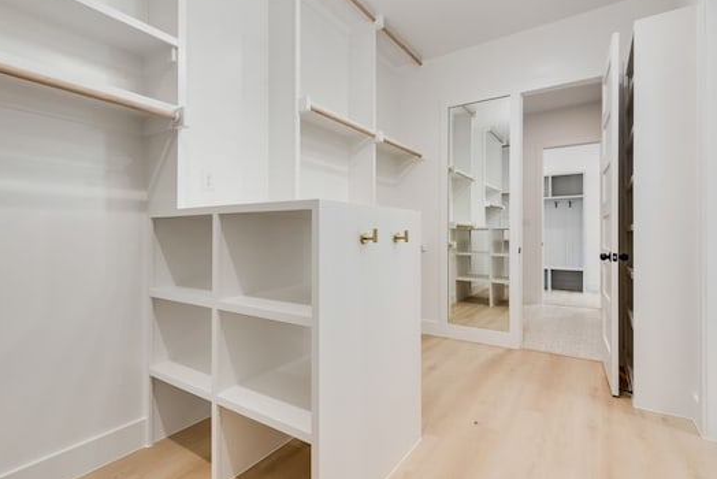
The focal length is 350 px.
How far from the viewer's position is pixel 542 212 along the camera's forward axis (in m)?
4.21

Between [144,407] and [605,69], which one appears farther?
[605,69]

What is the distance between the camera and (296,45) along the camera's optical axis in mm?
2011

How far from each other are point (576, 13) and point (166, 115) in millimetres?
2854

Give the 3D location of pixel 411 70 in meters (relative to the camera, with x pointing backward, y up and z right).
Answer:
(-3.33, 1.64, 0.53)

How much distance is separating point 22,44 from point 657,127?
2710mm

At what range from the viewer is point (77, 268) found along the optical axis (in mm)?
1485

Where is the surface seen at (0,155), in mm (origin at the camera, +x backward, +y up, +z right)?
(-1306, 289, -1203)

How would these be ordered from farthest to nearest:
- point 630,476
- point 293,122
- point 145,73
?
point 293,122 → point 145,73 → point 630,476

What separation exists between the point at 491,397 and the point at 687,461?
2.79ft

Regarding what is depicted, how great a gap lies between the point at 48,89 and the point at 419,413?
1.89 meters

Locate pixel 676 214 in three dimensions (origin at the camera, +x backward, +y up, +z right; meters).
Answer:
(-1.61, 0.13, 1.59)

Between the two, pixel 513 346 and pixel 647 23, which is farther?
pixel 513 346

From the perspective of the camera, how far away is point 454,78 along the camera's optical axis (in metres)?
3.08

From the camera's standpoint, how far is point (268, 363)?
1.60 m

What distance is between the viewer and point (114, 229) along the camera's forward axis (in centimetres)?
159

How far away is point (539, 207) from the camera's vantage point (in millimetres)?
4194

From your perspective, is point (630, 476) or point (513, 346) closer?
point (630, 476)

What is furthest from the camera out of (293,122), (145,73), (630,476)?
(293,122)

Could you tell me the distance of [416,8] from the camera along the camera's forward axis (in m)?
2.52

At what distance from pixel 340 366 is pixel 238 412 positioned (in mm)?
441

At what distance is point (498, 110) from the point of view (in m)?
2.88

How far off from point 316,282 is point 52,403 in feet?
3.84
